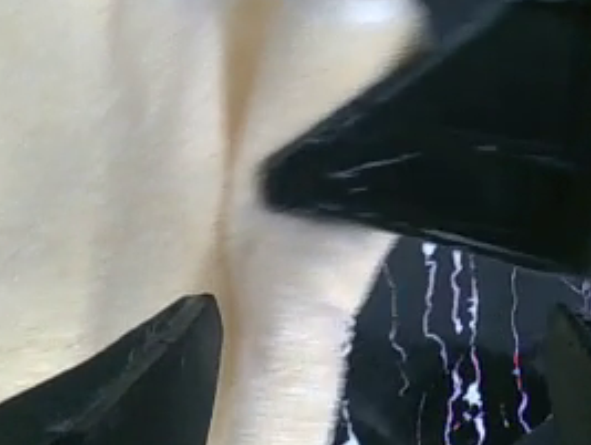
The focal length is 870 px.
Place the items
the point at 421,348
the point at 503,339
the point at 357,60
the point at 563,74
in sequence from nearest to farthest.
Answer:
the point at 563,74 → the point at 357,60 → the point at 421,348 → the point at 503,339

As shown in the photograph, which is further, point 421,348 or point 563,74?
point 421,348

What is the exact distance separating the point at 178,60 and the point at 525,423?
22.4 centimetres

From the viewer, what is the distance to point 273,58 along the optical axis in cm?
21.7

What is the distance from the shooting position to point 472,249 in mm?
201

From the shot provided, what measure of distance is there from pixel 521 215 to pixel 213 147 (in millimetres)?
94

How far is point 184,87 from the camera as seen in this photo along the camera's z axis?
0.245m

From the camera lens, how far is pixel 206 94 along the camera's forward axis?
24.7cm

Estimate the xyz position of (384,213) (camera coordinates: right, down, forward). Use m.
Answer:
(0.022, -0.002, 0.210)

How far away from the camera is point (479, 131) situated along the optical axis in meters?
0.196

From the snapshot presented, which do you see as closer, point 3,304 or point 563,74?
point 563,74

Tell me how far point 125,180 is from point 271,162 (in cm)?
4.3

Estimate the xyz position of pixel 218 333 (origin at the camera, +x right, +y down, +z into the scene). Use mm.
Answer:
(-14, 20, 159)

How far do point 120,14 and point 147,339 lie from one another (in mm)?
130

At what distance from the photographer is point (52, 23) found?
220 mm

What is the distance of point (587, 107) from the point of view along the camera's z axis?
17.8 cm

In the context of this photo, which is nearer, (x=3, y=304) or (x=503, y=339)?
(x=3, y=304)

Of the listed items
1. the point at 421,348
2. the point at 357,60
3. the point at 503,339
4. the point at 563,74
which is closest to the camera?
the point at 563,74

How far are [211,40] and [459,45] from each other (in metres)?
0.081

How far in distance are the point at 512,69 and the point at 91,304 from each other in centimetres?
12.5

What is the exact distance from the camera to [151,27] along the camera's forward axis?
0.237 metres

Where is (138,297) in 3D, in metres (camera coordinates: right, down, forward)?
(-0.042, 0.021, 0.243)

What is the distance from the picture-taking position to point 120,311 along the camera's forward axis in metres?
0.240
